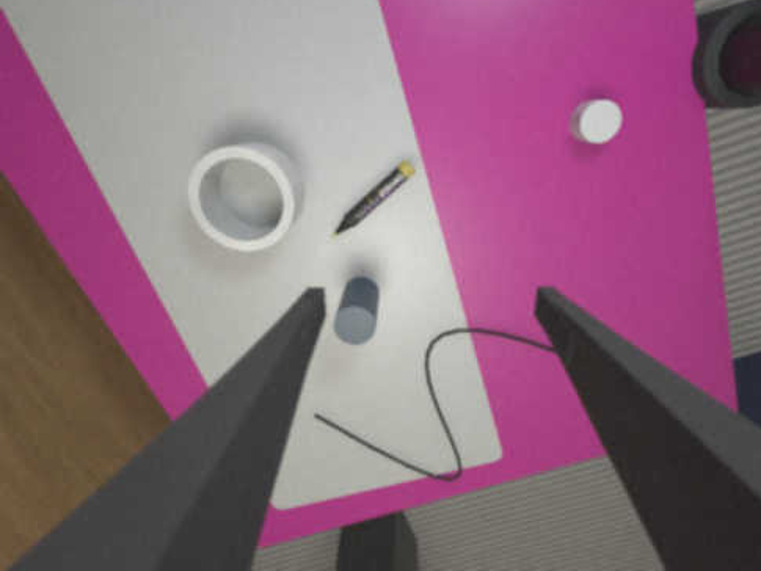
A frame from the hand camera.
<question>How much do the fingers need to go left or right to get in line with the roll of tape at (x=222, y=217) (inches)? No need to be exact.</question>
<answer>Left by 7 in</answer>
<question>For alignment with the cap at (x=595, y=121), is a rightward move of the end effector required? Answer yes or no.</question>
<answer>Yes</answer>
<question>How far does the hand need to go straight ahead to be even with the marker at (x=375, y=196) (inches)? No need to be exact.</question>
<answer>~11 in</answer>
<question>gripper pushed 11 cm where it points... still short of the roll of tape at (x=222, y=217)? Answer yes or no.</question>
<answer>Yes</answer>
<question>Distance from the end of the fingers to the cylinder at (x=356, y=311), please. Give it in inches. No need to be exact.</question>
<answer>~10 in</answer>
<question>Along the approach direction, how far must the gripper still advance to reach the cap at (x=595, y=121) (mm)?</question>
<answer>~272 mm</answer>
